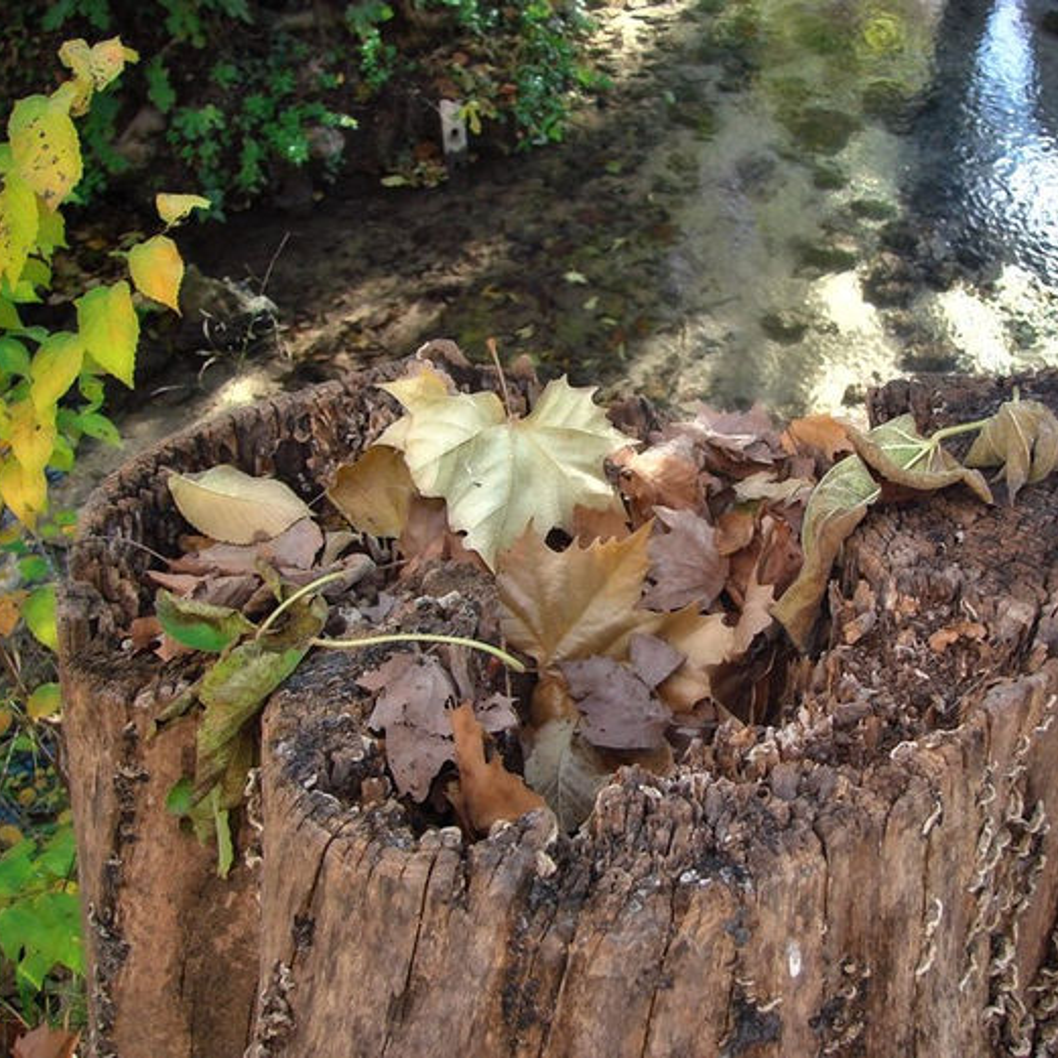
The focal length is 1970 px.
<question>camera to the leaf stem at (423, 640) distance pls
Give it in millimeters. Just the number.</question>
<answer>977</answer>
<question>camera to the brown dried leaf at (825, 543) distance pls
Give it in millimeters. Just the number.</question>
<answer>1047</answer>
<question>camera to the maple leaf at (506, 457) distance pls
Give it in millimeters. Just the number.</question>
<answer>1070</answer>
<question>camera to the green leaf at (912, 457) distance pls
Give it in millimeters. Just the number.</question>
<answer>1077</answer>
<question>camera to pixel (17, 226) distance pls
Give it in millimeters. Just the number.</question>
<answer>1092</answer>
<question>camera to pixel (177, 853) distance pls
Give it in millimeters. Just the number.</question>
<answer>1052</answer>
